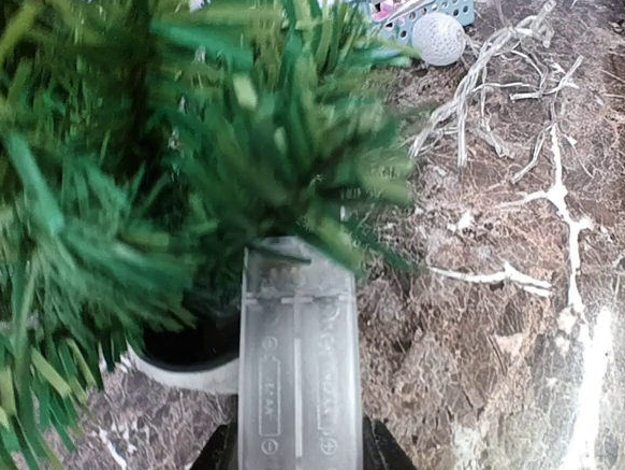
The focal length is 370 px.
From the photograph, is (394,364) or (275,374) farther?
(394,364)

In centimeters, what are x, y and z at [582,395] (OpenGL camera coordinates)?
(13.2, -7.6, -13.4)

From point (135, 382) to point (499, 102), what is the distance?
1.132 feet

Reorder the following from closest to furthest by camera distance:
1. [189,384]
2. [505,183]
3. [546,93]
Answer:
[189,384], [505,183], [546,93]

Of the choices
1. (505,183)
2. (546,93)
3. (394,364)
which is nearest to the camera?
(394,364)

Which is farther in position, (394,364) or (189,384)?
(394,364)

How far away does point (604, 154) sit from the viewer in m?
0.20

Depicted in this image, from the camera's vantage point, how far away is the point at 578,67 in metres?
0.26

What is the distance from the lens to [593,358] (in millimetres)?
141

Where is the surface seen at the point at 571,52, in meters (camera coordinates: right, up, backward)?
(0.259, 0.181, -0.273)

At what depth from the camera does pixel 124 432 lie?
7.72 inches

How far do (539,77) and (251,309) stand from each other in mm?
316

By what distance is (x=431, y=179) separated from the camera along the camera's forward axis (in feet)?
0.78

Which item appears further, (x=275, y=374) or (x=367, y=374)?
(x=367, y=374)

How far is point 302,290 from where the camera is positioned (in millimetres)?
104

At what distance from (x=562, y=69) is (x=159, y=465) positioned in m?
0.44

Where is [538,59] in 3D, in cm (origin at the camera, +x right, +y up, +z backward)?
(21.6, 16.6, -27.9)

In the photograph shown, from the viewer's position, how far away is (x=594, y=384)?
134mm

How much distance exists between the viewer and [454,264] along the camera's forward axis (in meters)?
0.20

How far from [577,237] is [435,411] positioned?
0.13 metres

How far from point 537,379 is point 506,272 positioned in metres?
0.06

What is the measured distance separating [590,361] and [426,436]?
0.09 meters

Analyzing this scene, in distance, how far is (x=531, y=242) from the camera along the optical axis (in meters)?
0.19
